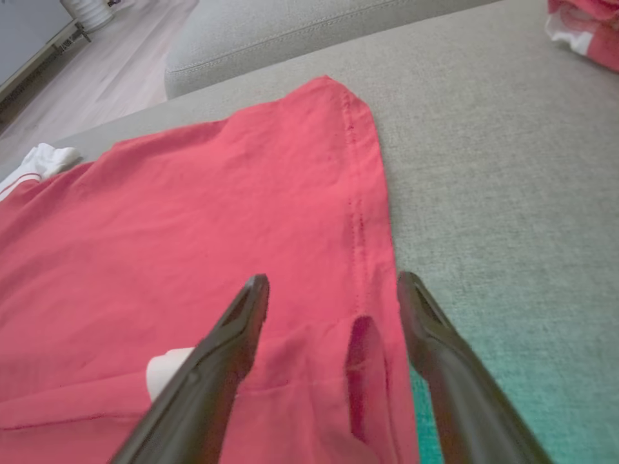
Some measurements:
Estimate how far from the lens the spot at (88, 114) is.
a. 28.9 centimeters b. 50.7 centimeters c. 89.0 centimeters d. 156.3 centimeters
d
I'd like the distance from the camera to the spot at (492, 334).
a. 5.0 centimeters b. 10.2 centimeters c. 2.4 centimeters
b
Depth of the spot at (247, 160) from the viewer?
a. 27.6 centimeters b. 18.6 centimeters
b
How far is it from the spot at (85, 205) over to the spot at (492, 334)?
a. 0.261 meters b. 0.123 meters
a
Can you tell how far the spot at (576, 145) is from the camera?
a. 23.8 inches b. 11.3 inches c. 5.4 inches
c
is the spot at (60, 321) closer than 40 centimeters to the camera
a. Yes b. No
a
